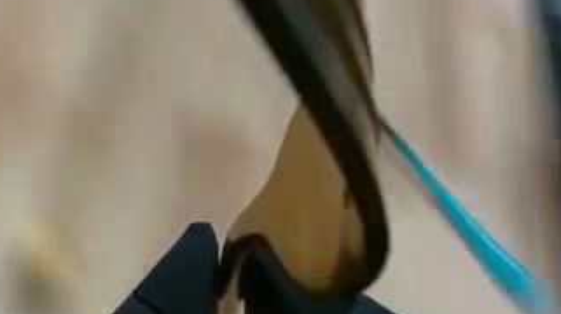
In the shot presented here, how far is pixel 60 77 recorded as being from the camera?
0.31m

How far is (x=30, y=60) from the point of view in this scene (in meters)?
0.31

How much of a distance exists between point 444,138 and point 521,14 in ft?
0.44

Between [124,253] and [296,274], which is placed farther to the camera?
[124,253]

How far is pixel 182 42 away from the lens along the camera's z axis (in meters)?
0.34

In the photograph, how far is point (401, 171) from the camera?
0.35 meters

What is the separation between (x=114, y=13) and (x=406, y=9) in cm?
19.9

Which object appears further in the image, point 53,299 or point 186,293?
point 53,299

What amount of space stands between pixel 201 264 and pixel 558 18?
0.43 m

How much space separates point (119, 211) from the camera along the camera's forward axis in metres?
0.28

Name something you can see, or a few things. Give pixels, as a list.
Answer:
- gold fork (313, 42)

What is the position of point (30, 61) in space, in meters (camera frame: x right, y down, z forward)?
(-0.144, -0.055, 0.307)

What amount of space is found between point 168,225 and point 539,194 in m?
0.22

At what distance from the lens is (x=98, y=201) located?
0.933ft

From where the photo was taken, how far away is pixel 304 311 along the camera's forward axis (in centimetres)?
7.2

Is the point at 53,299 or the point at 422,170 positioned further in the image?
the point at 422,170

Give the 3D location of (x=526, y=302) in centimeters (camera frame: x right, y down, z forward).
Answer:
(13.0, 7.9, 33.3)

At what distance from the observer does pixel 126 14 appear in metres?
0.34
